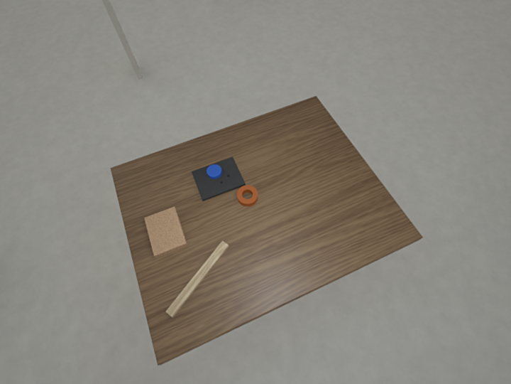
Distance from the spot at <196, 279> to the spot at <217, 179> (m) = 0.298
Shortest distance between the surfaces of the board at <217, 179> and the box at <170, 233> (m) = 0.080
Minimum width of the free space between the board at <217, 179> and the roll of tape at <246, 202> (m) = 0.010
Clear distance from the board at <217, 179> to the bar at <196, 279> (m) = 0.142
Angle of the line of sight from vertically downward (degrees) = 28
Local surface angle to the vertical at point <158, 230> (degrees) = 90
